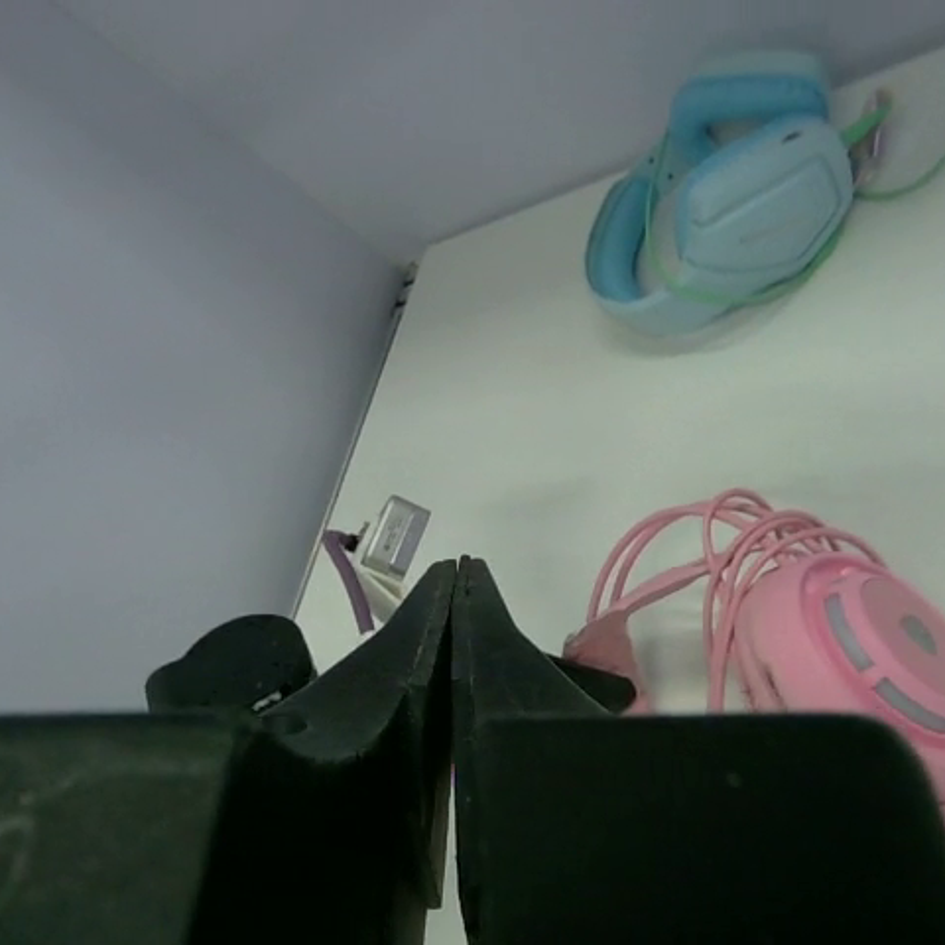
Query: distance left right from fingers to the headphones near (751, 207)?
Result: Right by 168 mm.
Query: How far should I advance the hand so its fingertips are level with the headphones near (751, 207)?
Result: 347 mm.
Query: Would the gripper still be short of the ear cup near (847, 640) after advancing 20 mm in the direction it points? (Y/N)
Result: Y.
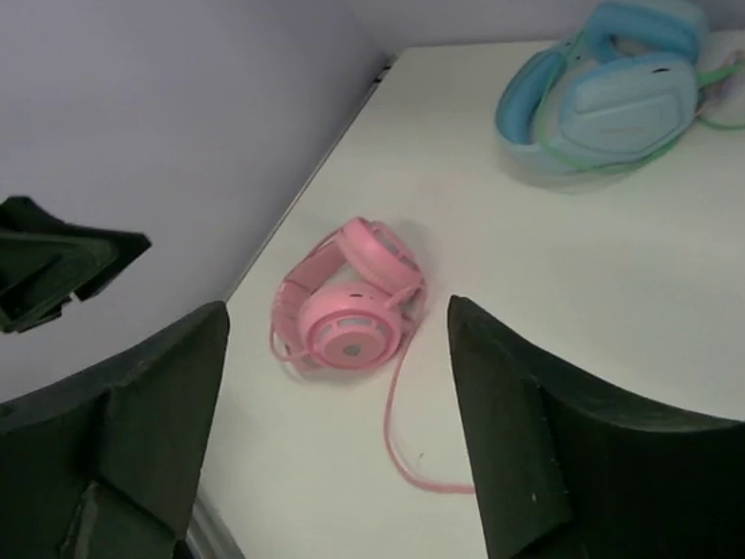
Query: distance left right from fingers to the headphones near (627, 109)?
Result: Right by 237 mm.
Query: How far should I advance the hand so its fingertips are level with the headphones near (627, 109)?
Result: 291 mm.
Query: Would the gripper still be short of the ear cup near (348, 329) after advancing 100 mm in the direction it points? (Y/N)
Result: Y.
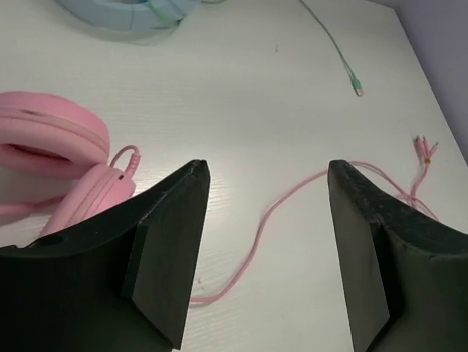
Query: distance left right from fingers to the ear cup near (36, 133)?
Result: Left by 174 mm.
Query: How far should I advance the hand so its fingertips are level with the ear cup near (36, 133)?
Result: 93 mm.
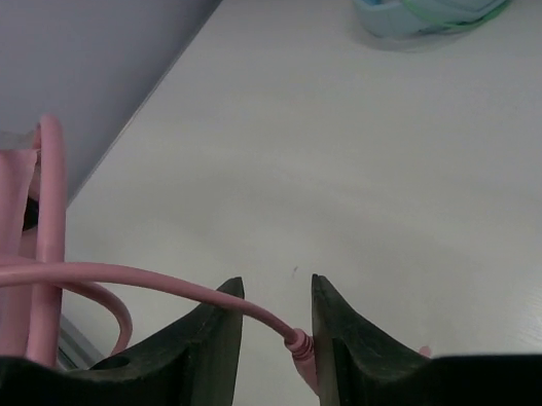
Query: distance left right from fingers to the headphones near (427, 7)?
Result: Right by 153 mm.
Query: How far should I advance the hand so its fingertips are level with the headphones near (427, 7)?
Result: 379 mm.
